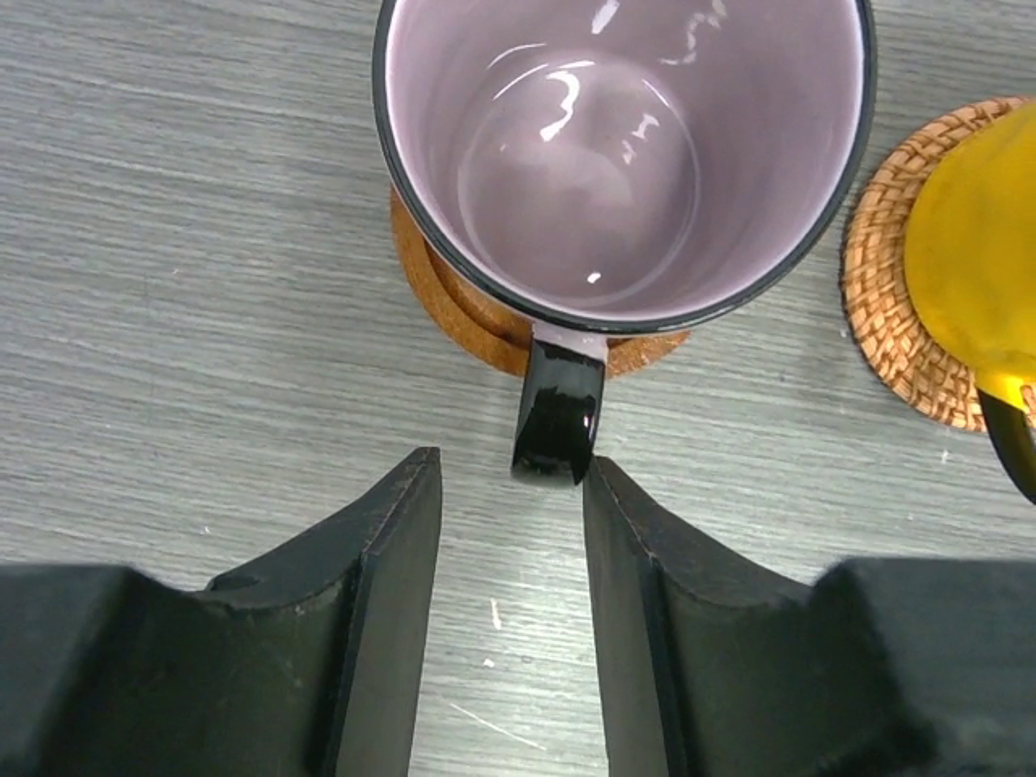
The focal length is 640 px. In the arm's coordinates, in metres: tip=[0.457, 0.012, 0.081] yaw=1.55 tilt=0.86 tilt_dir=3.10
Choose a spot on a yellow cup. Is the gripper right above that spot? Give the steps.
Yellow cup: at (968, 251)
Going straight down, the gripper lands at: (509, 462)
Gap right in the image ≈ 0.121 m
Gap up in the image ≈ 0.054 m
Image right, in the arm's axes = (cos(yaw), sin(yaw)) = (cos(1.55), sin(1.55)) = (0.021, 1.000)
Image up, in the arm's axes = (-sin(yaw), cos(yaw)) = (-1.000, 0.021)
Move = gap right * image right + gap up * image up = 0.121 * (0.021, 1.000) + 0.054 * (-1.000, 0.021) = (-0.051, 0.122) m
Target = tip + move = (0.457, 0.012) + (-0.051, 0.122) = (0.406, 0.134) m
Distance to move = sqrt((-0.051)^2 + 0.122^2) = 0.132 m
Lined up (within 0.02 m)? 0.132 >= 0.02, so no
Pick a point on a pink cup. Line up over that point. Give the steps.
Pink cup: at (624, 165)
Going straight down, the gripper lands at: (509, 462)
Gap right in the image ≈ 0.034 m
Gap up in the image ≈ 0.083 m
Image right, in the arm's axes = (cos(yaw), sin(yaw)) = (cos(1.55), sin(1.55)) = (0.021, 1.000)
Image up, in the arm's axes = (-sin(yaw), cos(yaw)) = (-1.000, 0.021)
Move = gap right * image right + gap up * image up = 0.034 * (0.021, 1.000) + 0.083 * (-1.000, 0.021) = (-0.082, 0.036) m
Target = tip + move = (0.457, 0.012) + (-0.082, 0.036) = (0.375, 0.048) m
Distance to move = sqrt((-0.082)^2 + 0.036^2) = 0.090 m
Lined up before moving (within 0.02 m)? 0.090 >= 0.02, so no
